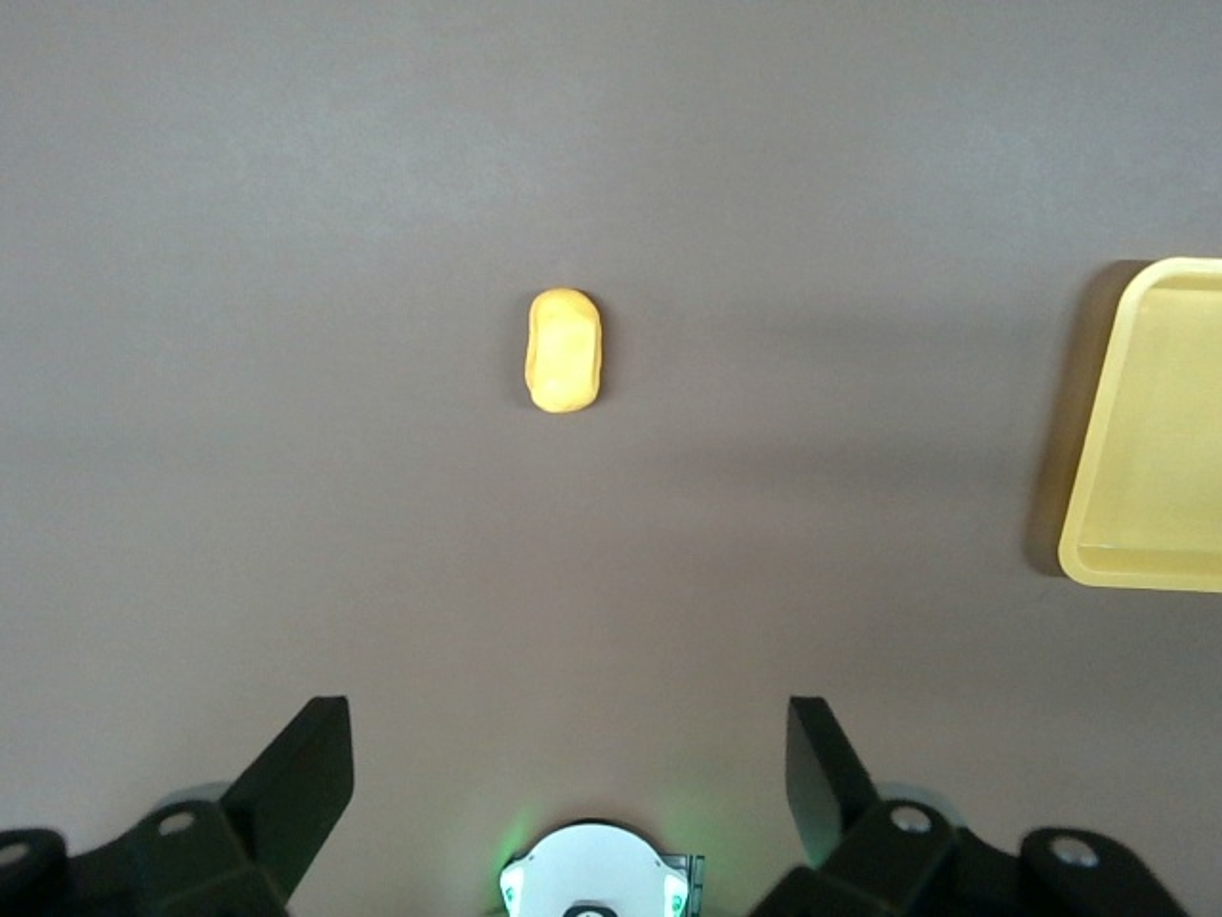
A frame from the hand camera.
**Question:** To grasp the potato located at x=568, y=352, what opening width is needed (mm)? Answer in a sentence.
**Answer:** The potato located at x=568, y=352 is roughly 57 mm across.

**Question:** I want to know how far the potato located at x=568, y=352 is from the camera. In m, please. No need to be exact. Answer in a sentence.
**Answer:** From where the picture was taken, the potato located at x=568, y=352 is about 0.54 m away.

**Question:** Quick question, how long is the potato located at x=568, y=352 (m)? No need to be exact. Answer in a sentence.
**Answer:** The physical length of the potato located at x=568, y=352 comes to roughly 0.09 m.

